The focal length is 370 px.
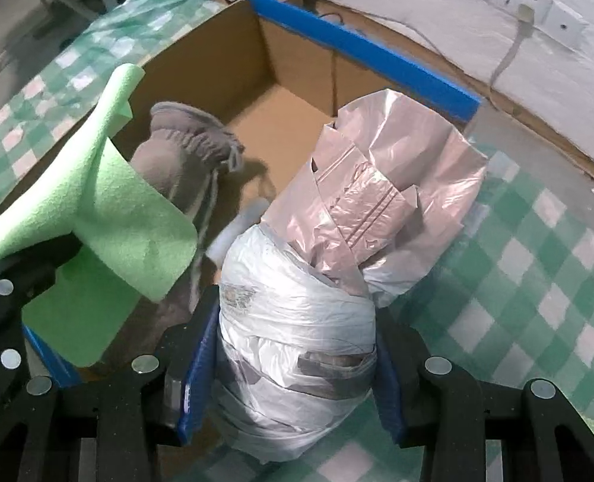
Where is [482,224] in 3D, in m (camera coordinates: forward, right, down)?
(0.272, 0.152, -0.010)

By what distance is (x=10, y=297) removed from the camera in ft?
0.313

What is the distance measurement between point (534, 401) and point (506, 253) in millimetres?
241

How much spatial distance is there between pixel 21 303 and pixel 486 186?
32.5cm

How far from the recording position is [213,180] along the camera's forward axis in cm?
28.0

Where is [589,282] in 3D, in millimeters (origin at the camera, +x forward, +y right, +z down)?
(256, 268, 46)

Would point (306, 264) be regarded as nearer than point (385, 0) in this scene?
Yes

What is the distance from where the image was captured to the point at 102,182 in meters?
0.114

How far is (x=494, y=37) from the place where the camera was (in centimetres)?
63.2

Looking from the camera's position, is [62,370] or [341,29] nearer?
[62,370]

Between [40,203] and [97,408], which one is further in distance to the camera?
[40,203]

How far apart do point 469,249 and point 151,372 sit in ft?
0.840

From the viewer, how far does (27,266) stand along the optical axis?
108mm

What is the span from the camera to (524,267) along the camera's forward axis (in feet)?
0.873

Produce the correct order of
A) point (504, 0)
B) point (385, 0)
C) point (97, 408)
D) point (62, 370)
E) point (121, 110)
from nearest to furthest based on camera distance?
point (97, 408) < point (121, 110) < point (62, 370) < point (504, 0) < point (385, 0)

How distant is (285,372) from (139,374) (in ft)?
0.113

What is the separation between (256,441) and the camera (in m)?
0.092

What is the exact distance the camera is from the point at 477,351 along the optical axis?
252 millimetres

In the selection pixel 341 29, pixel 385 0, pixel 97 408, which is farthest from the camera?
pixel 385 0

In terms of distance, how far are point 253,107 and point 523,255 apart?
0.964 feet

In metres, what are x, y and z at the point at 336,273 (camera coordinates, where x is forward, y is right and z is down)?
(0.086, 0.009, 0.008)

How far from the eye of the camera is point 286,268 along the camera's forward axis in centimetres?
8.9

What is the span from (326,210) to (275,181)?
241 millimetres
